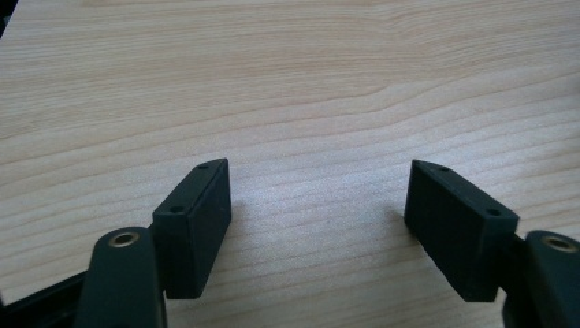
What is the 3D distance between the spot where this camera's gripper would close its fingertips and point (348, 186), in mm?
14

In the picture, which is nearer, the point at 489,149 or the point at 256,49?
the point at 489,149

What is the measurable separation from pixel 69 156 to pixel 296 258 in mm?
103

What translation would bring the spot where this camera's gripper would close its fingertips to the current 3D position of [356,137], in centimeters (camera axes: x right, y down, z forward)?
(1.9, -1.9, 1.4)

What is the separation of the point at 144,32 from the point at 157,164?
0.085m

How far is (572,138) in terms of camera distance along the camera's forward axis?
12.7 cm

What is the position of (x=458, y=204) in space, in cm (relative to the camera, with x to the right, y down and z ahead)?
(4.0, 1.0, 7.0)

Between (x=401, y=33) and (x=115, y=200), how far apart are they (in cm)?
15.9

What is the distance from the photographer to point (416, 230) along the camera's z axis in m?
0.095

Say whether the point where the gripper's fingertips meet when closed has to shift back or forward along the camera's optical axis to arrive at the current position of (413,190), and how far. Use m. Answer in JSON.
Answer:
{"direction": "back", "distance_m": 0.024}

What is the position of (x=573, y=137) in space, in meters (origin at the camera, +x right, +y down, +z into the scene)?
(0.122, -0.012, 0.127)

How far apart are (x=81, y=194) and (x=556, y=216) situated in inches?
7.14

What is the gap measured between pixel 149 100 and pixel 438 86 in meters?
0.136

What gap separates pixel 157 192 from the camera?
115mm

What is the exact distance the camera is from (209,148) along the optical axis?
0.410 ft

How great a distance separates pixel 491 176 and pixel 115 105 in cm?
16.5

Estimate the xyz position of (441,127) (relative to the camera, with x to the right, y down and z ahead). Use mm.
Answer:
(66, -16, 130)

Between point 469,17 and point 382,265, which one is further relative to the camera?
point 469,17

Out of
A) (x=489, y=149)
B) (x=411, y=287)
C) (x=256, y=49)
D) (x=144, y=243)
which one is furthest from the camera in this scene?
(x=256, y=49)

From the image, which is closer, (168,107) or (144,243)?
(144,243)

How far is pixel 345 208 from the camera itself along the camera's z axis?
4.42 inches

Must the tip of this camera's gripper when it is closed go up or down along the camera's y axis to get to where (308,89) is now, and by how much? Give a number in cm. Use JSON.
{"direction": "up", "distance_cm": 4.3}

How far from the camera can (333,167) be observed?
0.121 metres

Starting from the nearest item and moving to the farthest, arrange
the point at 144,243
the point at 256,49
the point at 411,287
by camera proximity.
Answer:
1. the point at 144,243
2. the point at 411,287
3. the point at 256,49

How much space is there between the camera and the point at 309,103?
136 mm

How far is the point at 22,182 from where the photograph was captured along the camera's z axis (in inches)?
4.61

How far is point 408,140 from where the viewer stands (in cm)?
12.7
